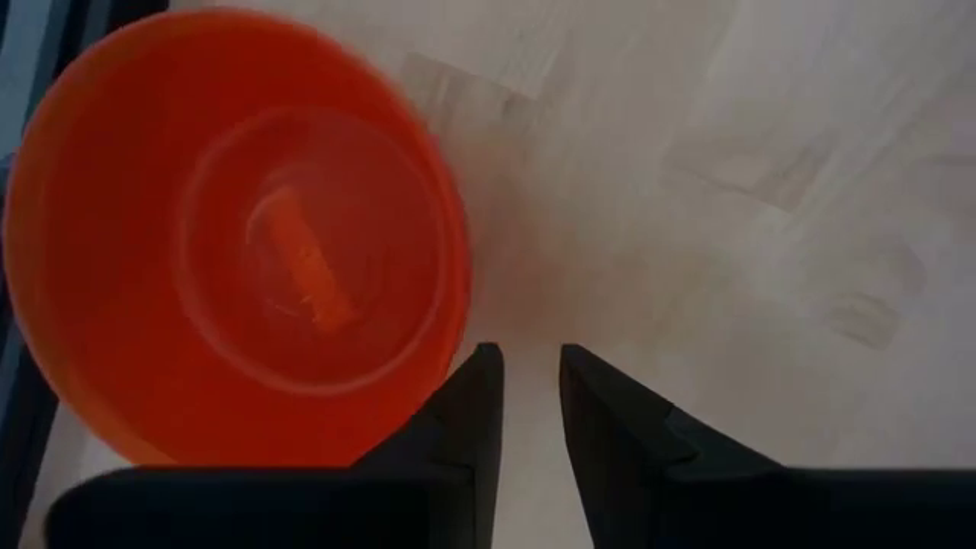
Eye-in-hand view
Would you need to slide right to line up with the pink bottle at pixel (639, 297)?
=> pink bottle not visible
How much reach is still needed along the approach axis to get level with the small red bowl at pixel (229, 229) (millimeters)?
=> 63
